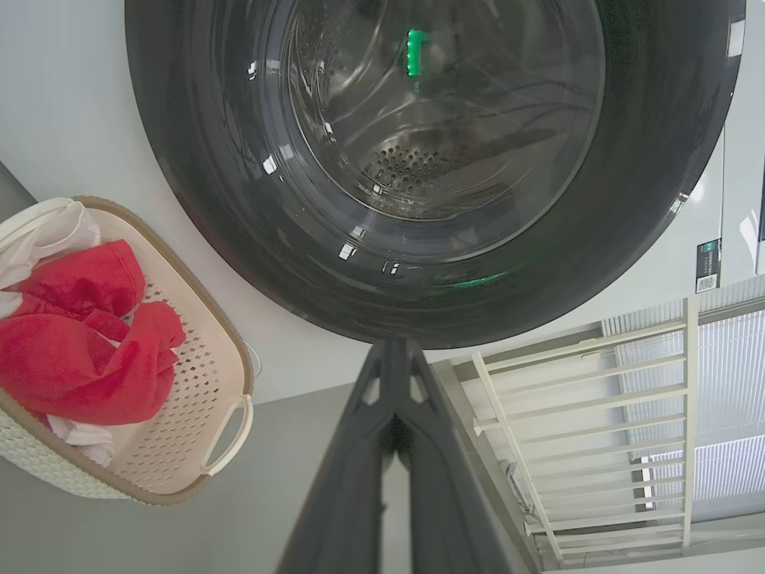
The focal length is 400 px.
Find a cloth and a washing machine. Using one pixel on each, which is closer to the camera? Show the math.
Cloth: at (86, 381), depth ≈ 34.1 cm
Washing machine: at (464, 174), depth ≈ 44.5 cm
Comparison: 34.1 < 44.5
Closer to the camera: cloth
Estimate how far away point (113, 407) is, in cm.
36.2
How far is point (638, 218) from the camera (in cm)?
36.5
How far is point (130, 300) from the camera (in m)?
0.437
